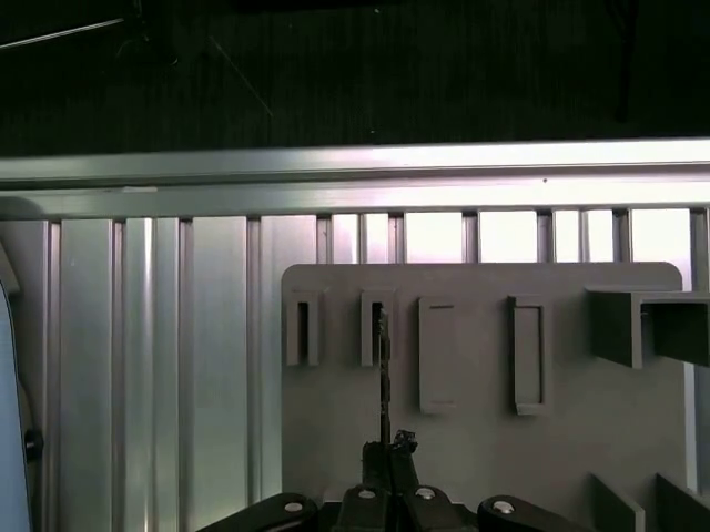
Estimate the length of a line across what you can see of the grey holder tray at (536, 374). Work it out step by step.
Real size ≈ 20.9 cm
Edges: (283, 397), (682, 397)
Apparent size = 682 - 283 = 399 px
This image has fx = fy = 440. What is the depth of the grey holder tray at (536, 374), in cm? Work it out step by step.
Depth = focal length * real size / apparent size = 440 * 20.9 / 399 = 23.0 cm
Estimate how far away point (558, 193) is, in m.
0.236
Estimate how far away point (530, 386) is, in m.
0.220
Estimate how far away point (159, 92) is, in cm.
110.8
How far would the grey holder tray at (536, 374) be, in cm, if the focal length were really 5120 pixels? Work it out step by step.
Depth = focal length * real size / apparent size = 5120 * 20.9 / 399 = 268.2 cm
